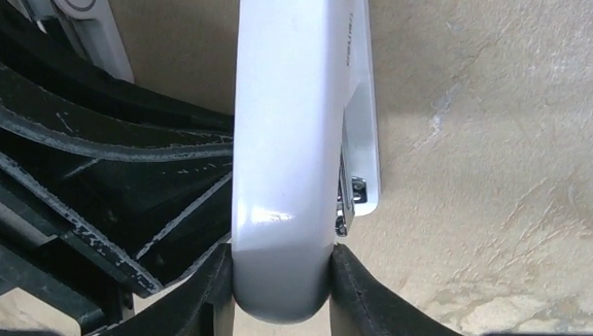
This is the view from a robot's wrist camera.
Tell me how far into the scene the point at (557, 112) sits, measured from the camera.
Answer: around 15.9 cm
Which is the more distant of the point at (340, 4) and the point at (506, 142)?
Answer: the point at (506, 142)
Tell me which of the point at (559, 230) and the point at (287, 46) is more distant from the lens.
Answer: the point at (559, 230)
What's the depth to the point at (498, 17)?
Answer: around 14.6 cm
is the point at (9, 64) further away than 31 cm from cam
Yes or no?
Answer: no
